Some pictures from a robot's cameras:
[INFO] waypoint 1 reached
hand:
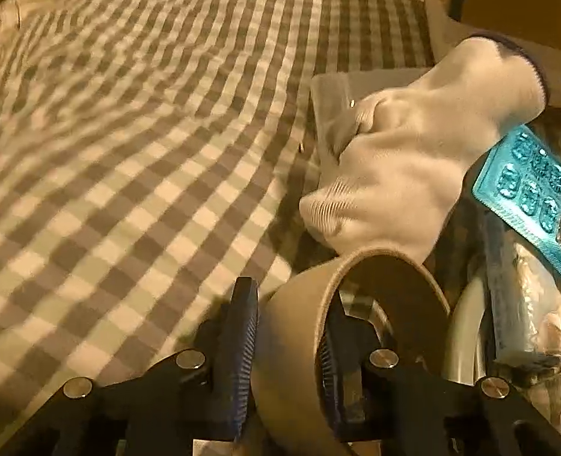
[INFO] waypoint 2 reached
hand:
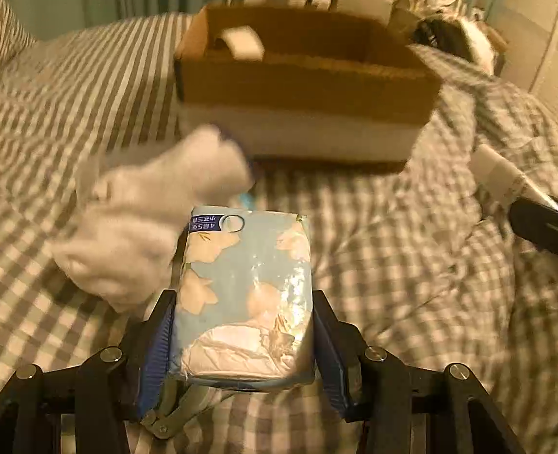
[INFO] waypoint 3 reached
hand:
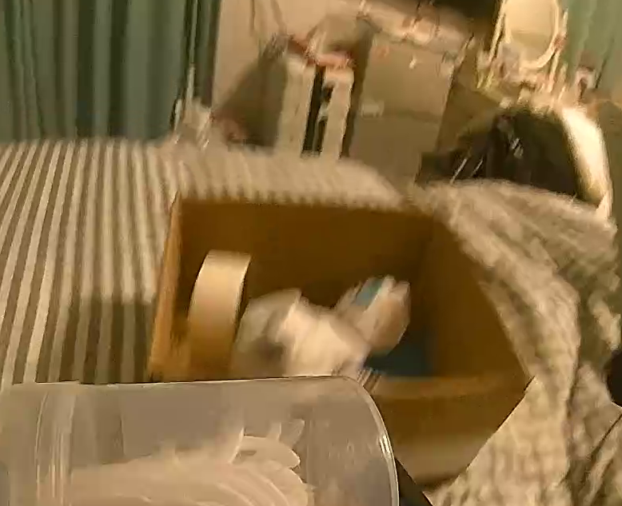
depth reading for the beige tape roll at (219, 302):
31 centimeters
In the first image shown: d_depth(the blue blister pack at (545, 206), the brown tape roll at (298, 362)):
6 centimeters
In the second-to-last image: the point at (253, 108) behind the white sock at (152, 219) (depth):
5 centimeters
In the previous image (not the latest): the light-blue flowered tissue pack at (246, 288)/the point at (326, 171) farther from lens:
The point at (326, 171)
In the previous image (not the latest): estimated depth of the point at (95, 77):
32 centimeters
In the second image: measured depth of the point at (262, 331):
9 centimeters
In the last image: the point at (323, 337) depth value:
30 centimeters
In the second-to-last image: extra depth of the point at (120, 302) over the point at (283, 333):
7 centimeters
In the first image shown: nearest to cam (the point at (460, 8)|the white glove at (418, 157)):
The white glove at (418, 157)
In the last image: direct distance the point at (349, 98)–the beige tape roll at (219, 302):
164 centimeters
